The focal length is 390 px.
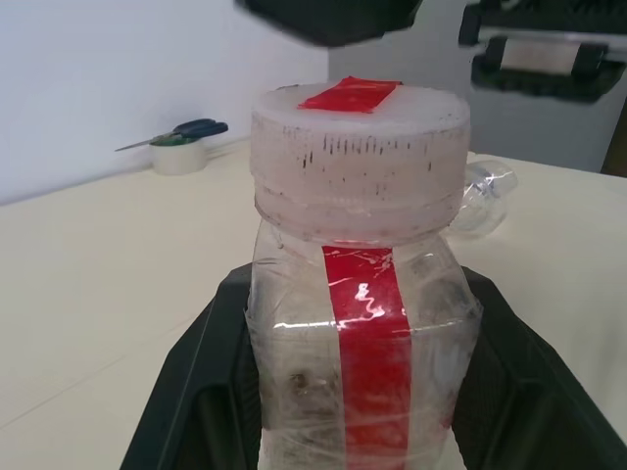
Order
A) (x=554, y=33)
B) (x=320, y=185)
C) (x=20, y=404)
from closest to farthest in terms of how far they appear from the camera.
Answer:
1. (x=320, y=185)
2. (x=554, y=33)
3. (x=20, y=404)

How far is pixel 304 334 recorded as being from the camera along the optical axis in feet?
0.197

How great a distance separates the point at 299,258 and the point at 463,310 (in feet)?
0.095

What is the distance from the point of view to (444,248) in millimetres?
72

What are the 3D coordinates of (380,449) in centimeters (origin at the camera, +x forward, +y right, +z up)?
(6.8, 1.2, -3.8)

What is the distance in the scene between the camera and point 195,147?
2.016 feet

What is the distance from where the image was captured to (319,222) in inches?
2.45

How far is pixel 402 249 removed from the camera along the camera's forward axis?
0.066 metres

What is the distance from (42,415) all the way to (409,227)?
265 mm

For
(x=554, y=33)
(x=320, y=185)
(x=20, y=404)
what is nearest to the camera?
(x=320, y=185)

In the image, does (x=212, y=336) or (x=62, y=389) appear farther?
(x=62, y=389)

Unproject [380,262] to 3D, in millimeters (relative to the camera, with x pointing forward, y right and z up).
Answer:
(65, 11, -4)

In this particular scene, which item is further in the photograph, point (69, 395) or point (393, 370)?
point (69, 395)

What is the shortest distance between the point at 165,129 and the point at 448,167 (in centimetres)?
68.5

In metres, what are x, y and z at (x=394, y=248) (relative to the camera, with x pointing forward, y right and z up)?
(0.065, 0.014, -0.002)

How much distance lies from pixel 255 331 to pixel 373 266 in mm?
22

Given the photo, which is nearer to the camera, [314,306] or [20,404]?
[314,306]

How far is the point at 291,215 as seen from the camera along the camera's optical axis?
0.064m

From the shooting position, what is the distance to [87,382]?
0.815 ft

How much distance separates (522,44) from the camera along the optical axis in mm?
97

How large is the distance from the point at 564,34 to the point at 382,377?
0.091 meters

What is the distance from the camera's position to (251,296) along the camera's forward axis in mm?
71
